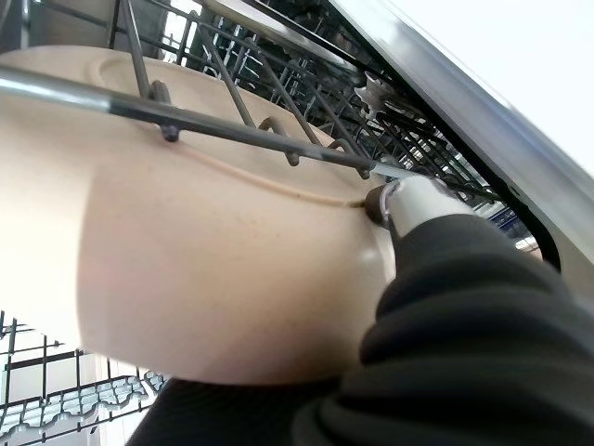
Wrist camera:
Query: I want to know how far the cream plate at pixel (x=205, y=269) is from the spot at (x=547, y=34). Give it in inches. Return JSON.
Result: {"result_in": 5.1}
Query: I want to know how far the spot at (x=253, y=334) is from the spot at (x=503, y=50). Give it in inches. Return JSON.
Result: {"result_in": 5.0}
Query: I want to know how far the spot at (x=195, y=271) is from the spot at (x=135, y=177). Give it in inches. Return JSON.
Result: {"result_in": 1.2}
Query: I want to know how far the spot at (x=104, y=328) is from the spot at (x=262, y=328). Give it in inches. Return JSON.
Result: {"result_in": 1.5}
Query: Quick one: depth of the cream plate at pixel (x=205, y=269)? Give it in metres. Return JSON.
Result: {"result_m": 0.075}
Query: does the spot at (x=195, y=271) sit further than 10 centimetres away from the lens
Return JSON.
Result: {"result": false}
